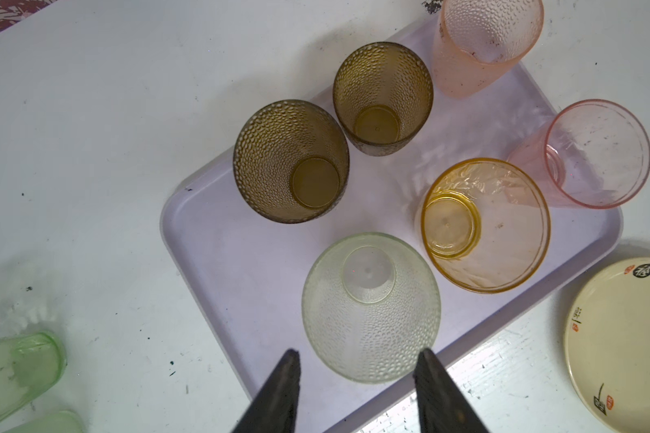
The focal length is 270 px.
(1) Does the end effector need a leftward or rightward shift to align with the tray at pixel x=229, y=264?
Solution: left
(2) What is the projected distance from the fingertips to the tray at pixel x=229, y=264 along the approach direction? In millimeters, please. Just the number.
Solution: 161
